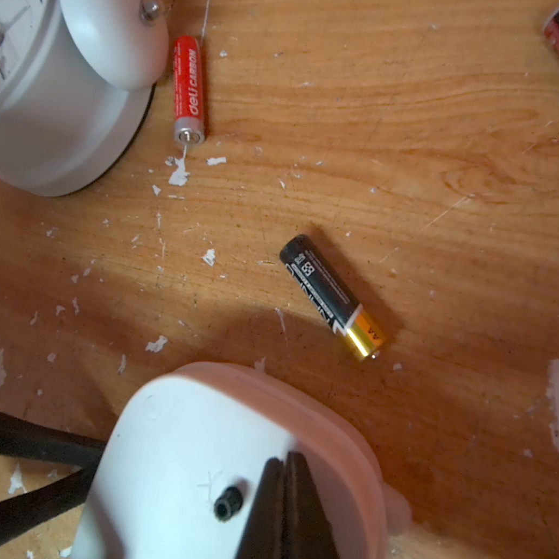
How much does the wrist need to advance for the fingertips to be even with the black-and-gold battery? Tell me briefly.
Roughly 5.0 cm.
Give the fingertip-relative position of the white alarm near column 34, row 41, gripper frame. Reply in plain English.
10.1 cm to the left, 9.9 cm up and 10.1 cm forward to reach the white alarm.
Report the horizontal and vertical correction that brings the gripper in line with the black-and-gold battery. Tell me briefly.
Roughly 1.4 cm to the right and 2.4 cm up.
